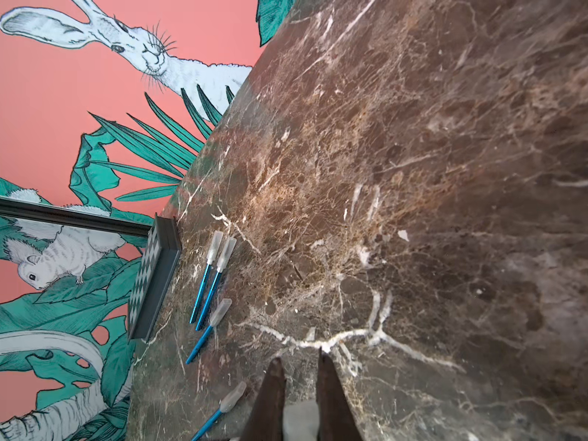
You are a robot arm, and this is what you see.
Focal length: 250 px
Tell me the distance from the viewpoint to the pulled cap near column 301, row 418. Give it in centimeters.
around 7.4 cm
Tell me the distance from the viewpoint to point column 105, row 237. Give it in centimeters.
around 74.7 cm
Tell me the distance from the viewpoint to the board near column 155, row 278. Give it in centimeters.
around 49.7 cm
